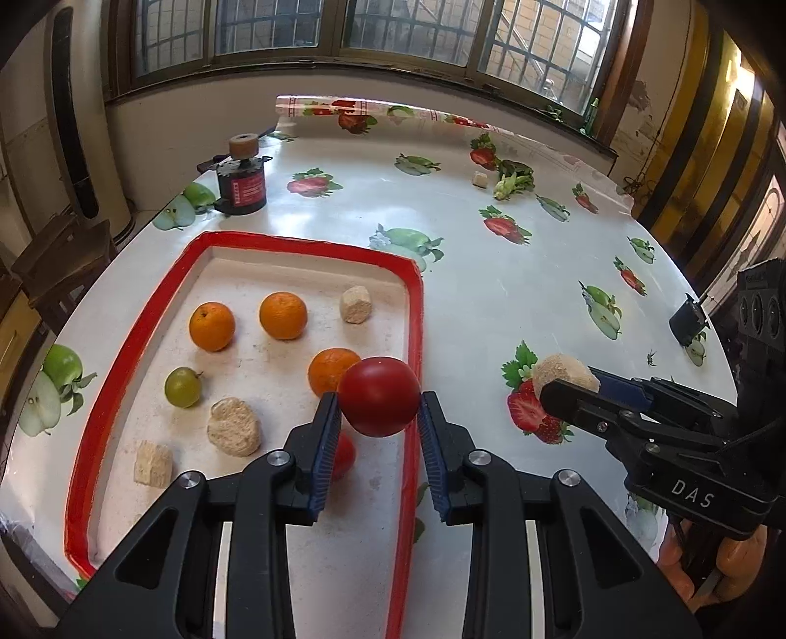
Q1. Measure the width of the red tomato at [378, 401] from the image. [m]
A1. 0.032 metres

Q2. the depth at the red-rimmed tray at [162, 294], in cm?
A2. 19.9 centimetres

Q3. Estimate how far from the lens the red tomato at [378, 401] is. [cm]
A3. 10.7 centimetres

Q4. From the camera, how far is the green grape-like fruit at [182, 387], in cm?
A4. 16.1 centimetres

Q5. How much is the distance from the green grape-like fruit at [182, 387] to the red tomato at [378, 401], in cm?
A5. 13.6 centimetres

